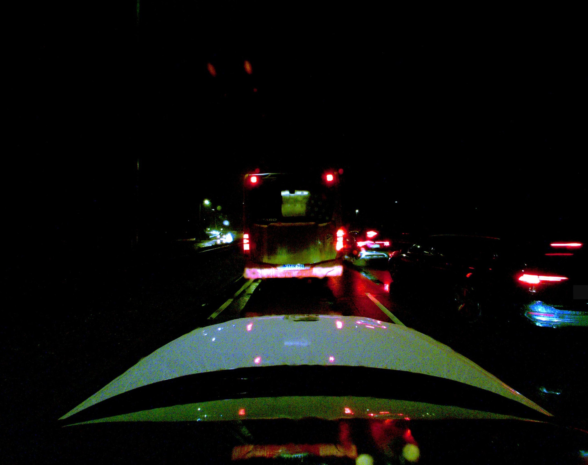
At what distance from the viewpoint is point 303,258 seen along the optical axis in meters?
5.49

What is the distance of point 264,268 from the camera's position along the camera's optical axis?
549cm

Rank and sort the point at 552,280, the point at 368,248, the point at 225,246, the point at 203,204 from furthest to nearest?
the point at 203,204
the point at 225,246
the point at 368,248
the point at 552,280

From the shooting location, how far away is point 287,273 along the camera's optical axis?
5.48 metres

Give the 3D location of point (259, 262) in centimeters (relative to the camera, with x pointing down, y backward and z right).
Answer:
(77, -548, -95)

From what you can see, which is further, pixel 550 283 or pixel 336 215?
pixel 336 215

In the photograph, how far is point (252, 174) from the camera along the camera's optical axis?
5.53 m

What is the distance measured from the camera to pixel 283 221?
217 inches

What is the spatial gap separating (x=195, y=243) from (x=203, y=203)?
19536 millimetres

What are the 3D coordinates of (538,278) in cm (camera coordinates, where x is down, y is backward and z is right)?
(61, -284, 310)

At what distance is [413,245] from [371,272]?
265cm

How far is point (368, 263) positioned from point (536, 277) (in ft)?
23.6

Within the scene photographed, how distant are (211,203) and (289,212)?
213 ft

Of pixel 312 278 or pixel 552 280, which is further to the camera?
pixel 312 278

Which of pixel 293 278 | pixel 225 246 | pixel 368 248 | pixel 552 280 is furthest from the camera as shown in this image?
pixel 225 246

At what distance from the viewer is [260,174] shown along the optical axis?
18.3 ft

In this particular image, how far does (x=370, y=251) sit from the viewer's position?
10.0m

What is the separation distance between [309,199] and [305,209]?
286 mm

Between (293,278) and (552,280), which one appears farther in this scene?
(293,278)

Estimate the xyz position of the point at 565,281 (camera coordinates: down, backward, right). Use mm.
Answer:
(626, -2789, 3386)

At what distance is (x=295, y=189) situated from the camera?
18.1 ft

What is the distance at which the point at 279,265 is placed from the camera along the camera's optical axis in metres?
5.52

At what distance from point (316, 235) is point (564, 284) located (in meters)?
4.05
